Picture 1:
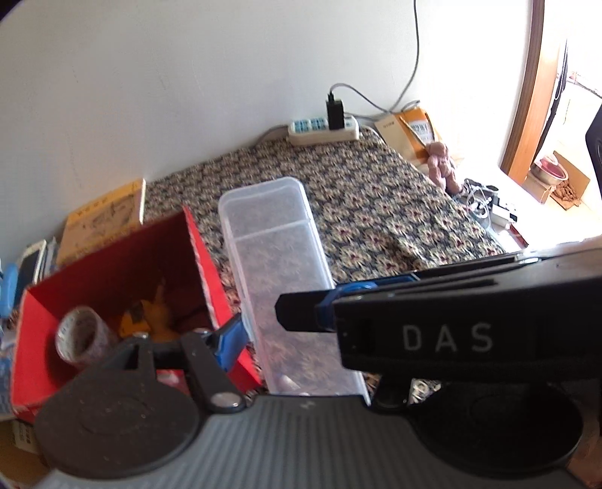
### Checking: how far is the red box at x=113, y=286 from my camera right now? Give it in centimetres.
31.8

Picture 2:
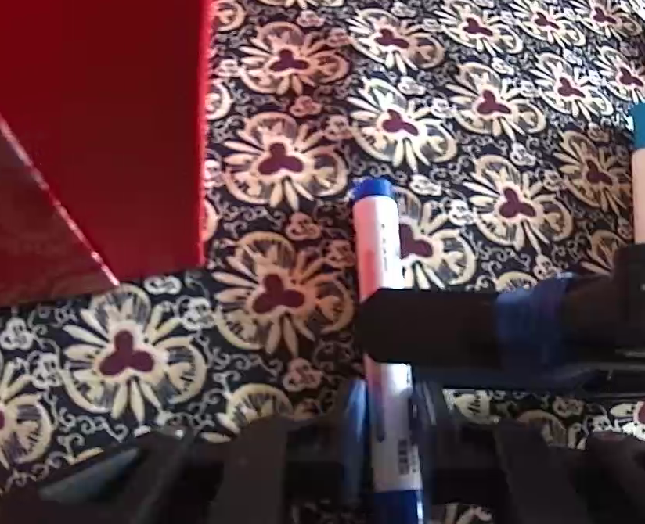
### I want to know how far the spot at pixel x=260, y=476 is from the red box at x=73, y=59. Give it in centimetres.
7.6

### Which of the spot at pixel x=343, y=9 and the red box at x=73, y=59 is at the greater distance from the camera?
spot at pixel x=343, y=9

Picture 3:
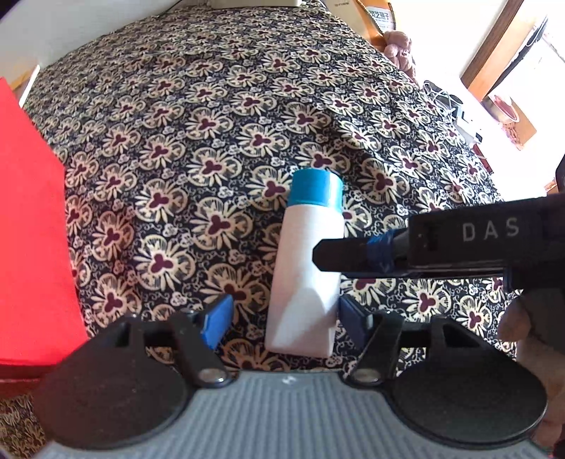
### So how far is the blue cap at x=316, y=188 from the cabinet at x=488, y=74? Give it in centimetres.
142.1

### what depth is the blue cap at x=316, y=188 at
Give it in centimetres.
14.6

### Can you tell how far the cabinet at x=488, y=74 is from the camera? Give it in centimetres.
84.2

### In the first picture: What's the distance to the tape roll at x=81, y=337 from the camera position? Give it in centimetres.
27.4

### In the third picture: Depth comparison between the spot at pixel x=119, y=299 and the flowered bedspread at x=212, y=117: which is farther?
flowered bedspread at x=212, y=117

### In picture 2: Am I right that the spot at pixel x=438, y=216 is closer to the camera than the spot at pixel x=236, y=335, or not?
nope

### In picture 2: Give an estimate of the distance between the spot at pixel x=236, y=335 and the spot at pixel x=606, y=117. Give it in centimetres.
19.4

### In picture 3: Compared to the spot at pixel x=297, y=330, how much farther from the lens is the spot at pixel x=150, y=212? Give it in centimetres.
5.0

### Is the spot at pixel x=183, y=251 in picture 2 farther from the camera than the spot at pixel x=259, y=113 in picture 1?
nope

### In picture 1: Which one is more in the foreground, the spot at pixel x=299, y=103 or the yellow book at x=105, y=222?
yellow book at x=105, y=222

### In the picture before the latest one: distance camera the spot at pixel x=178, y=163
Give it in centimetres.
13.0

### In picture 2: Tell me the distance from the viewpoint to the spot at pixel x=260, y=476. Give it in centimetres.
8.1

